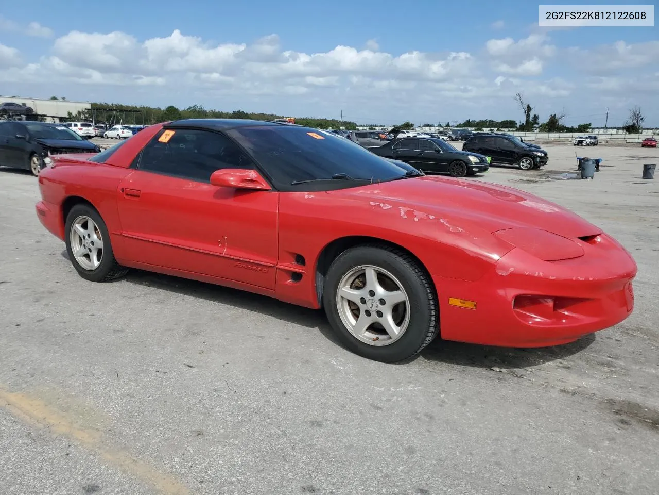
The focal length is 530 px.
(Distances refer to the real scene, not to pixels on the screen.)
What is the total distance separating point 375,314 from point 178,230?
5.56 feet

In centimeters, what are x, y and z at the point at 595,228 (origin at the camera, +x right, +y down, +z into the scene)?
(174, -13, 348)

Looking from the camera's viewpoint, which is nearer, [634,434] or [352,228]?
[634,434]

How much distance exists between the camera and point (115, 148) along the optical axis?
15.3ft

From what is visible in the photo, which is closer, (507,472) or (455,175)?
(507,472)

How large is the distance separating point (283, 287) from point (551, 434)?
1.83 metres

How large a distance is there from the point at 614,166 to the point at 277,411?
27169 millimetres

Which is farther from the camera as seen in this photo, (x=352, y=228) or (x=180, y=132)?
(x=180, y=132)

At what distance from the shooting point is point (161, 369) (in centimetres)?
310

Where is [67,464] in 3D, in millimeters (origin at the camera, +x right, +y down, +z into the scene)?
(-1099, 909, 2225)

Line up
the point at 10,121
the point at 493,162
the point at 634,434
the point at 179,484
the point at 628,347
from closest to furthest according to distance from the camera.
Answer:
1. the point at 179,484
2. the point at 634,434
3. the point at 628,347
4. the point at 10,121
5. the point at 493,162

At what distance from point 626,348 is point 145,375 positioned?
3.05 m

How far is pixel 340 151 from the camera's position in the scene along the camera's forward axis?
4.22 m

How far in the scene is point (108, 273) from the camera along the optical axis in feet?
15.1

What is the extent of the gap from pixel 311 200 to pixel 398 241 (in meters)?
0.70

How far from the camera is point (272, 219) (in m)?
3.50

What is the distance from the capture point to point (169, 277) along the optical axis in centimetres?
493

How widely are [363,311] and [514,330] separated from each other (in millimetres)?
878

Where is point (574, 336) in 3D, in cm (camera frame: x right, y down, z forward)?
(136, 49, 294)

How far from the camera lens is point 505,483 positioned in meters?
2.15

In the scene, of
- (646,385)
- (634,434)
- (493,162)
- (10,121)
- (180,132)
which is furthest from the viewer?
(493,162)

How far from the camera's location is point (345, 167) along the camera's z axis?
12.9 feet

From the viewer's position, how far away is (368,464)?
2.26 metres
